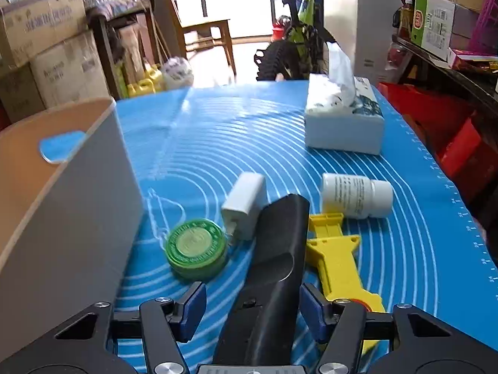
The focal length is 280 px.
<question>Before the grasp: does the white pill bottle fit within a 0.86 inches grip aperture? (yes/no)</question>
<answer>No.</answer>
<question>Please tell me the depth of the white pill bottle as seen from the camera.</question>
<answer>Estimated at 8.5 inches.</answer>
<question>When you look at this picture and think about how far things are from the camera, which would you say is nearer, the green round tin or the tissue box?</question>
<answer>The green round tin is nearer.</answer>
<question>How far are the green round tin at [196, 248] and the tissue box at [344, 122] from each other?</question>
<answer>8.1 inches</answer>
